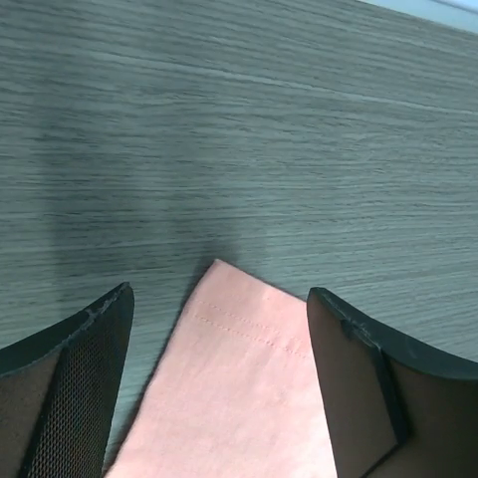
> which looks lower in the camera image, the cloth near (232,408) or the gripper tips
the cloth near (232,408)
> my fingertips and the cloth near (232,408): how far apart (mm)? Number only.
74
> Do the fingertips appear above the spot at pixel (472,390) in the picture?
yes
